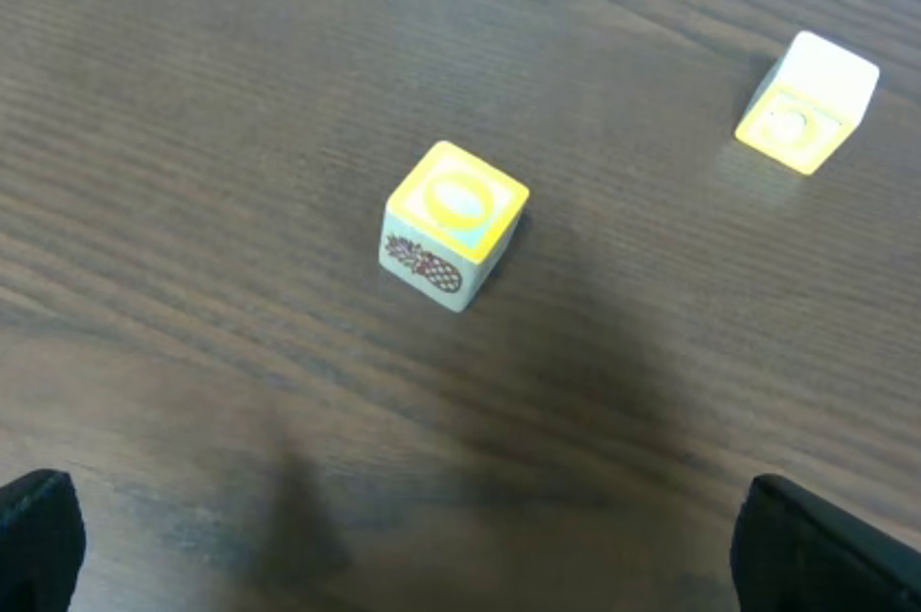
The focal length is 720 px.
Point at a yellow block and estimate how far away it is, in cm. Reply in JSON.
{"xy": [457, 199], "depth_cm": 19.2}
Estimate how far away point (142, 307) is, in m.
0.200
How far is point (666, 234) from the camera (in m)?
0.232
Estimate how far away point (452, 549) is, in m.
0.176
